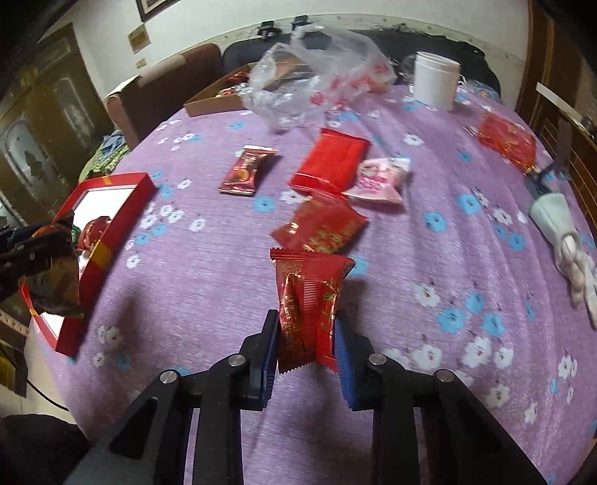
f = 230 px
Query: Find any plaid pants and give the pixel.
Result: I'd need a view that shows the plaid pants, and this one doesn't.
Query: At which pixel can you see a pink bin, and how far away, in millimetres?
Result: This photo doesn't show any pink bin.
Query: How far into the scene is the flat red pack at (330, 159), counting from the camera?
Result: That's 216 millimeters.
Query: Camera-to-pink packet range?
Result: About 185 millimeters from the camera.
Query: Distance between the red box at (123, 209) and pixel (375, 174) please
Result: I get 289 millimeters.
